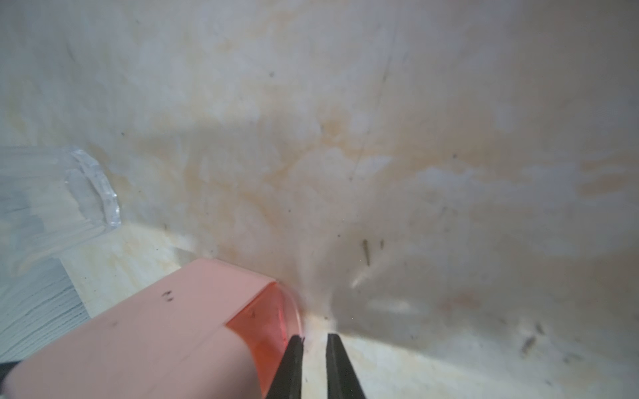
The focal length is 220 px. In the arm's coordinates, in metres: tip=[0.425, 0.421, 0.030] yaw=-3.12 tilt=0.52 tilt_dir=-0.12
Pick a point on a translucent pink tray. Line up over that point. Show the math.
Translucent pink tray: pixel (263, 321)
Spot straight below the gripper: (326, 318)
Gap right in the picture ≈ -0.023 m
Gap up in the picture ≈ 0.001 m
Picture right, in the arm's axes = (cos(yaw), sin(yaw)) = (cos(-3.12), sin(-3.12)) = (-1.000, -0.022)
Picture up, in the arm's axes = (-sin(yaw), cos(yaw)) = (0.022, -1.000)
Move = gap right × picture right + gap up × picture up = -0.023 × (-1.000, -0.022) + 0.001 × (0.022, -1.000) = (0.023, 0.000) m
New position = tip + move = (0.425, 0.421) + (0.023, 0.000) = (0.448, 0.421) m
Length of the move = √(0.023² + 0.000²) = 0.023 m
Lined up already (within 0.02 m)? 0.023 ≥ 0.02, so no
